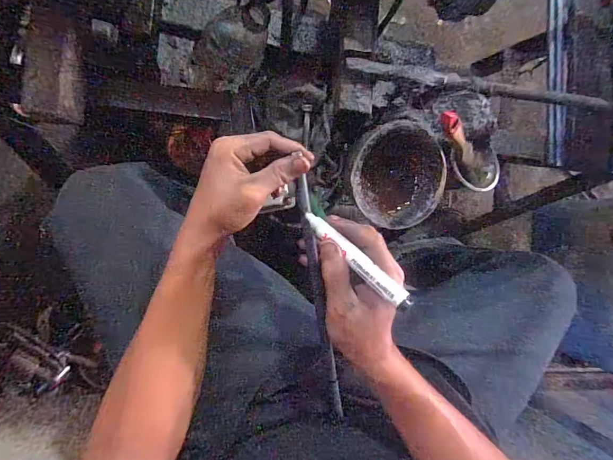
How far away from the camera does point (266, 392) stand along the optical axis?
400 mm

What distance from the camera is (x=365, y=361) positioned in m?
0.32

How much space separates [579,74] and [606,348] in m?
0.85

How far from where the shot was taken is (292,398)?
39.6 cm

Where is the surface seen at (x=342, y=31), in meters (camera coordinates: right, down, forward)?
(0.040, -0.219, 0.378)

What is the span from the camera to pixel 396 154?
43.7 centimetres

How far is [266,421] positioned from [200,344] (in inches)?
4.38

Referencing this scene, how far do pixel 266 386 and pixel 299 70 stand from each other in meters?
0.36

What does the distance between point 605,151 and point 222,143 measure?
58.4 cm

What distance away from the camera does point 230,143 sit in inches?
12.36

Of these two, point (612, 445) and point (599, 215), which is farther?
point (599, 215)

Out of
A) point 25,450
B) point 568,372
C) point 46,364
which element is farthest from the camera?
point 568,372

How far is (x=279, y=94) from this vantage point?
1.394 feet

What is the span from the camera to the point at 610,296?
944 millimetres

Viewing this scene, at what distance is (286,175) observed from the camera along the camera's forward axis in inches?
12.59

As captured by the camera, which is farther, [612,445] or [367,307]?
[612,445]

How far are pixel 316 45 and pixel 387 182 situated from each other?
18.6 centimetres

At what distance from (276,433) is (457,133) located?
36.9 cm

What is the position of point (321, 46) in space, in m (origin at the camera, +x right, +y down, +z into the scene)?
(0.016, -0.210, 0.391)

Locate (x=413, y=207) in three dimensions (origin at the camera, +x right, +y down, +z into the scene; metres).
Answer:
(0.138, -0.030, 0.453)

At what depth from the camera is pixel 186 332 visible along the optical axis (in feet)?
1.12

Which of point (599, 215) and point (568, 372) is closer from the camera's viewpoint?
point (599, 215)

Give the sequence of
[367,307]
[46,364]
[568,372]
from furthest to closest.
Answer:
[568,372] → [46,364] → [367,307]
